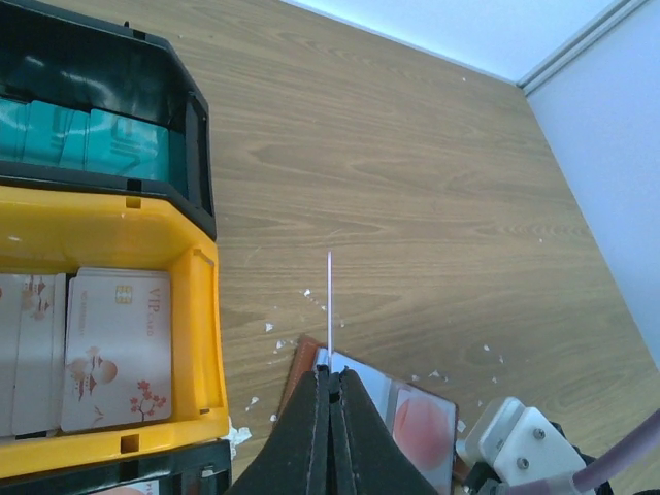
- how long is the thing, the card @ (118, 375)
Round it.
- about 8 cm
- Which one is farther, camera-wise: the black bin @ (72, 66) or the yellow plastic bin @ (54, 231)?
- the black bin
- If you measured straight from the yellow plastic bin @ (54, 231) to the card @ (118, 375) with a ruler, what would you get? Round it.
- about 9 cm
